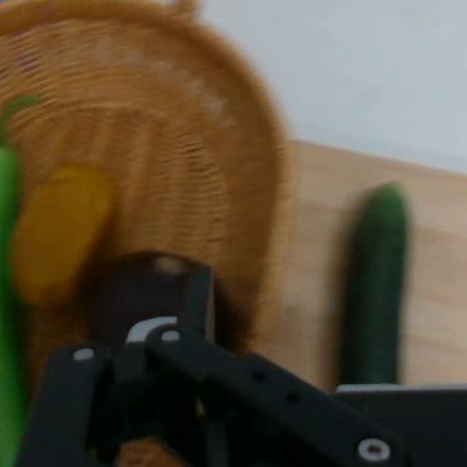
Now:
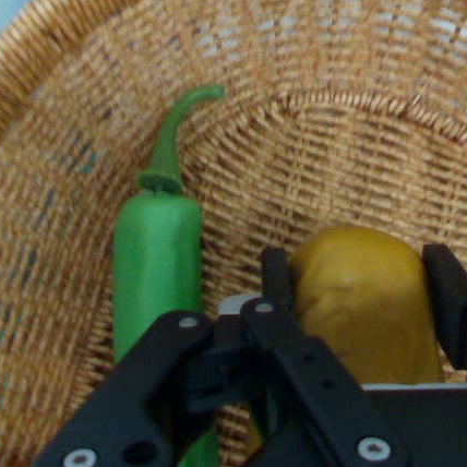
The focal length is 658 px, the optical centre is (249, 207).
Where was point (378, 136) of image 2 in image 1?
[125, 123]
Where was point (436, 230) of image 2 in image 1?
[155, 172]
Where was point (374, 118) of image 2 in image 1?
[123, 113]
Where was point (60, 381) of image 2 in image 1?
out of view
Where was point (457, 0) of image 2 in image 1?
[157, 52]
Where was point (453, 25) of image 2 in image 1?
[158, 65]
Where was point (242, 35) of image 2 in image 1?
[47, 67]
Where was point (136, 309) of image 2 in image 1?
out of view
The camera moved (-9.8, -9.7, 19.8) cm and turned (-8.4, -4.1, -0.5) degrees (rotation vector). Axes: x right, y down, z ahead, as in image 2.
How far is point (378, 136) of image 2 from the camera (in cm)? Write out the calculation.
Match in image 1: (125, 123)
Lens distortion: small
Corrected for the turn = (125, 123) rotated by (8.4, 4.1, 0.5) degrees = (171, 23)
Shift in x = 171 - 378 = -207 px
Pixels from centre = 171 - 249 = -78 px
Depth = (focal length × move right - pixels from centre × move ahead) / shift = (658 × (-9.8) - (-78) × 19.8) / (-207) = (-6448.4 - (-1544.4)) / (-207) = -4904 / (-207) = 23.7 cm
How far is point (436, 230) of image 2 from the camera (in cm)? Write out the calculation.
Match in image 1: (155, 172)
Lens distortion: small
Corrected for the turn = (155, 172) rotated by (8.4, 4.1, 0.5) degrees = (202, 74)
Shift in x = 202 - 436 = -234 px
Pixels from centre = 202 - 249 = -47 px
Depth = (focal length × move right - pixels from centre × move ahead) / shift = (658 × (-9.8) - (-47) × 19.8) / (-234) = (-6448.4 - (-930.6)) / (-234) = -5517.8 / (-234) = 23.6 cm
